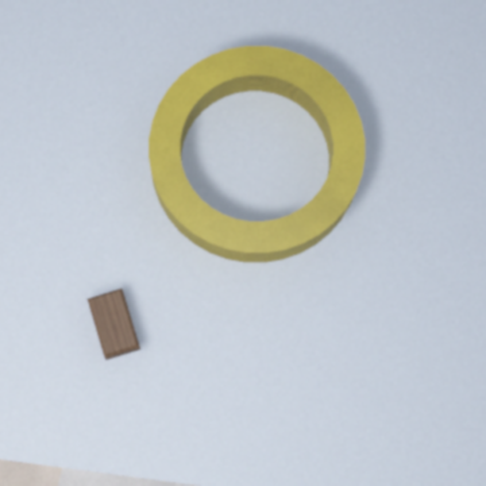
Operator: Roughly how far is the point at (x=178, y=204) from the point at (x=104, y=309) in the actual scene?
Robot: 6.4 cm
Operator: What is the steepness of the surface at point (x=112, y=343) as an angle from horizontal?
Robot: 1 deg
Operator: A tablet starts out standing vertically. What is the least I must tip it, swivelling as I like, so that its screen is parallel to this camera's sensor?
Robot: 77 deg
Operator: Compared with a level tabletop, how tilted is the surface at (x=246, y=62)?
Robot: 0 deg
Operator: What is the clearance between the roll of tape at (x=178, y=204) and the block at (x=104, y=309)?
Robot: 4.2 cm
